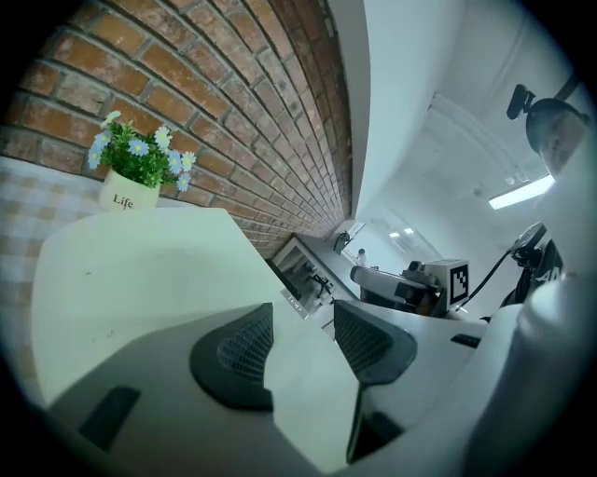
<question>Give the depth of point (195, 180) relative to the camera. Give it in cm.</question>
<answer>32.6cm</answer>
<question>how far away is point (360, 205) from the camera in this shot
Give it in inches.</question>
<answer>71.7in</answer>
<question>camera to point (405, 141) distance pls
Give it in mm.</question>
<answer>1140mm</answer>
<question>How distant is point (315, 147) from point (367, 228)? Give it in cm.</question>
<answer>386.8cm</answer>
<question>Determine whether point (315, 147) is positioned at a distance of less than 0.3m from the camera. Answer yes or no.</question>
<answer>No</answer>
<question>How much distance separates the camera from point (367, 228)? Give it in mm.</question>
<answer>3921mm</answer>
